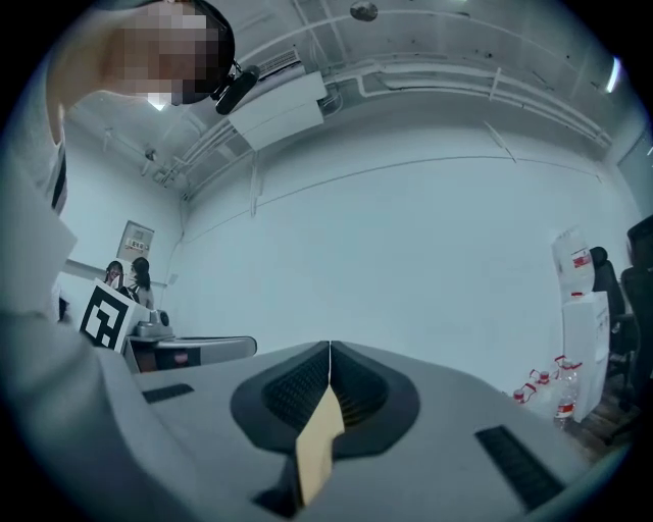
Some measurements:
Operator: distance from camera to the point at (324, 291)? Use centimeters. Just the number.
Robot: 98.5
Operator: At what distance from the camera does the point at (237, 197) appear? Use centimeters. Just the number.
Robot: 160.0
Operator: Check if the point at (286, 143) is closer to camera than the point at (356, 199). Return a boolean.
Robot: false
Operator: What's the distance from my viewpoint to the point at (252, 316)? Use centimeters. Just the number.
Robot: 112.0
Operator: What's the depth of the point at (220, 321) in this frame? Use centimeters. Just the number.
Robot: 122.5
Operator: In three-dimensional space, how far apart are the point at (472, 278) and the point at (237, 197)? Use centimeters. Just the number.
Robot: 231.1
